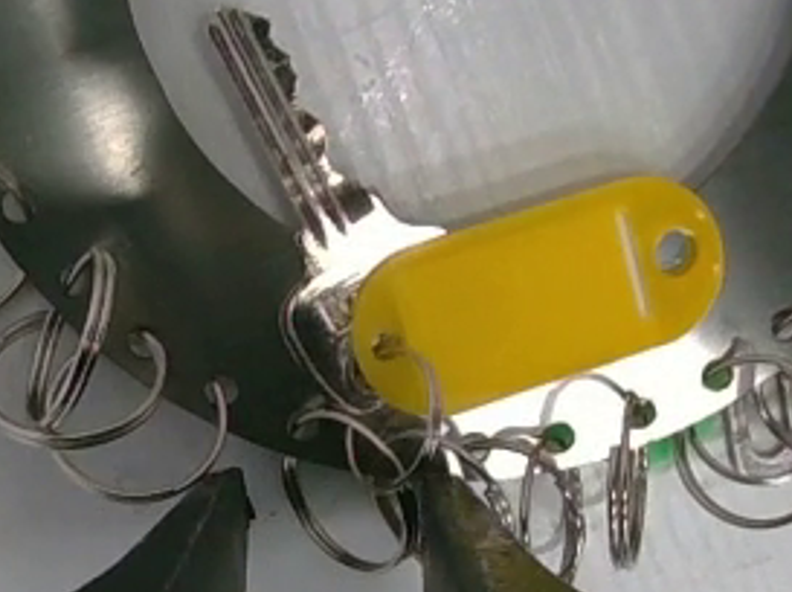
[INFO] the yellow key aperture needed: 2.2 centimetres
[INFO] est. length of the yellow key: 5.0 centimetres
